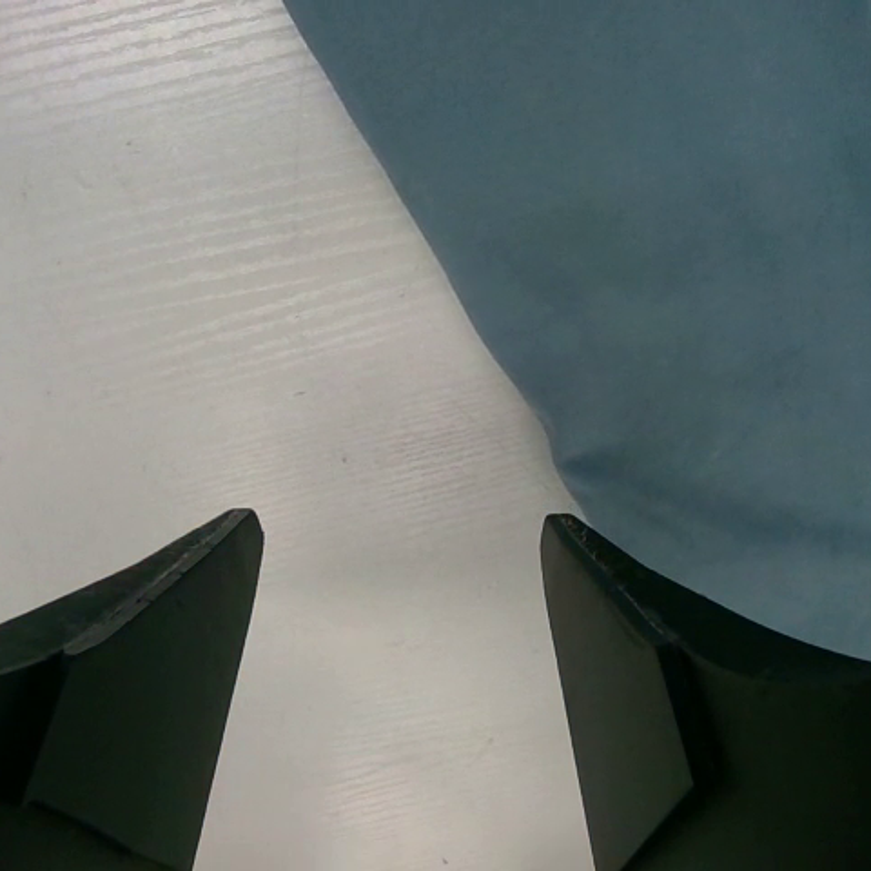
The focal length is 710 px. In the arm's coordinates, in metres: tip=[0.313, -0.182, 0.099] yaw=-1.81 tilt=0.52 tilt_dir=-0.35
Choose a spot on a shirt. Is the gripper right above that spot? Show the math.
Shirt: at (724, 273)
Where the gripper would land: (393, 406)
Offset right in the picture ≈ 0.098 m
Offset up in the picture ≈ 0.043 m
Picture right, in the arm's axes = (cos(yaw), sin(yaw)) = (cos(-1.81), sin(-1.81)) = (-0.237, -0.972)
Picture up, in the arm's axes = (-sin(yaw), cos(yaw)) = (0.972, -0.237)
Move = offset right × picture right + offset up × picture up = 0.098 × (-0.237, -0.972) + 0.043 × (0.972, -0.237) = (0.019, -0.105) m
Goal = tip + move = (0.313, -0.182) + (0.019, -0.105) = (0.332, -0.287) m
Length of the move = √(0.019² + (-0.105)²) = 0.107 m
Lined up (within 0.02 m)? 0.107 ≥ 0.02, so no
